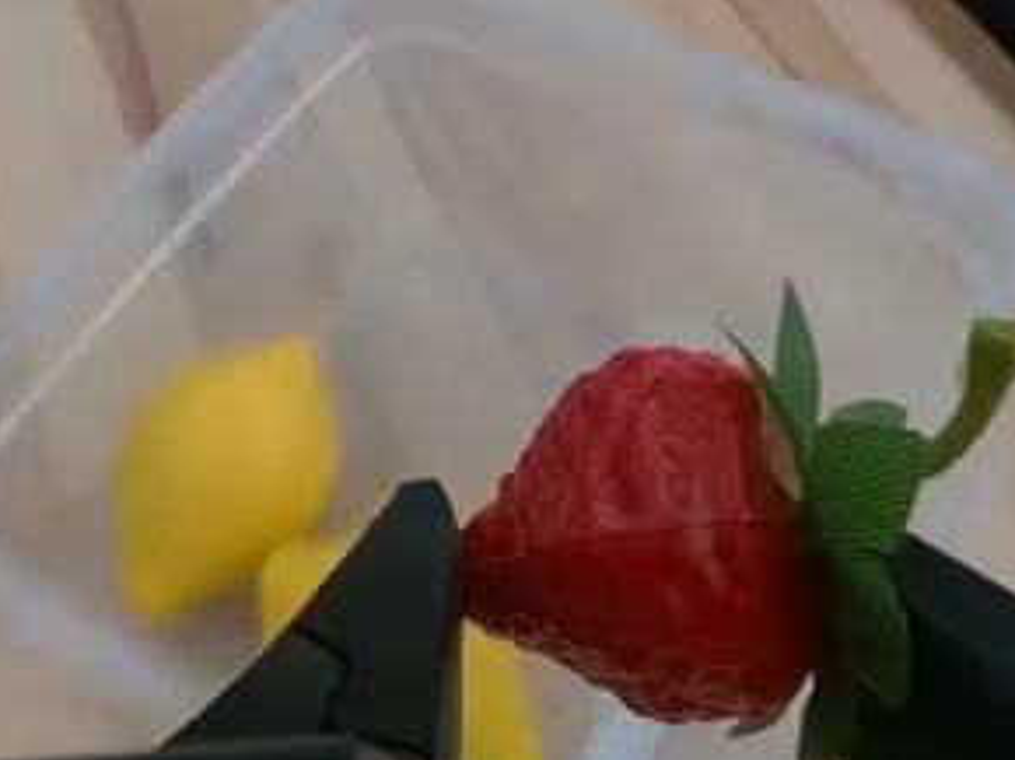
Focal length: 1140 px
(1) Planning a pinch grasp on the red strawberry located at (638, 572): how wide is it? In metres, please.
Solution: 0.029 m.
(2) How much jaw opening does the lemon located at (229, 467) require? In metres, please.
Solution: 0.045 m.
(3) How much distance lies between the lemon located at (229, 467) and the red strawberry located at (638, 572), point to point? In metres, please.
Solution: 0.145 m.
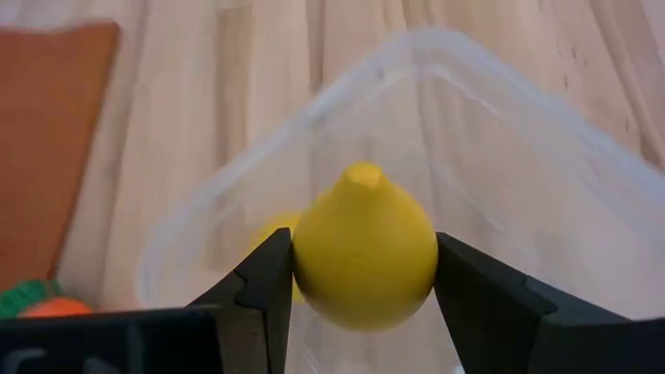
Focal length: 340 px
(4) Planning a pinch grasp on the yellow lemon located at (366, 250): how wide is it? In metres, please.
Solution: 0.040 m.
